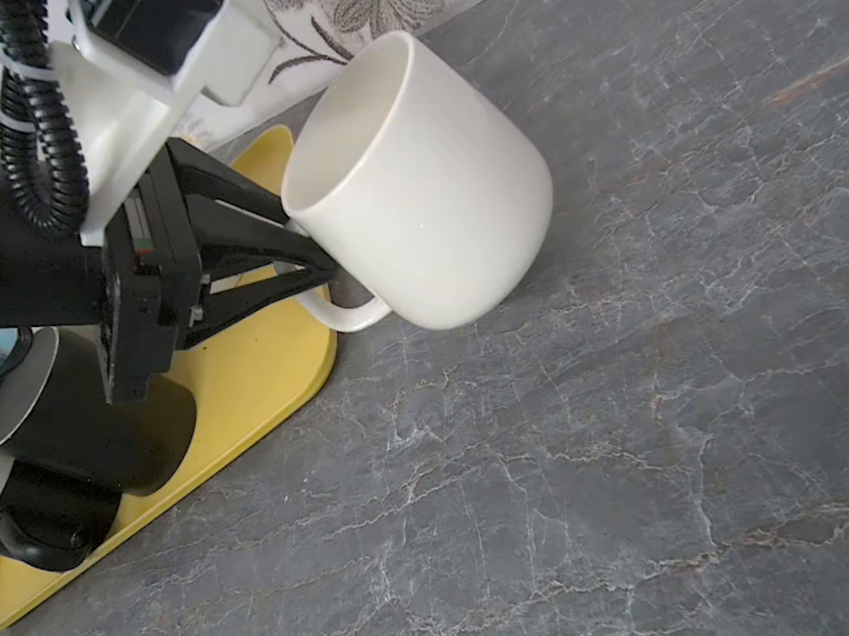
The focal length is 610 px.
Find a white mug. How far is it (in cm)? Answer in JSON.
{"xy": [416, 180], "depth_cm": 22.4}
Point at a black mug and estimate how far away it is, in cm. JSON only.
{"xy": [52, 422], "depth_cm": 35.5}
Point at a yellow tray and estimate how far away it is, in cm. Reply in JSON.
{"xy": [255, 373], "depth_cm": 40.7}
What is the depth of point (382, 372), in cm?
34.3
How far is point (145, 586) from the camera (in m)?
0.39
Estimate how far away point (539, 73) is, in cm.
36.7
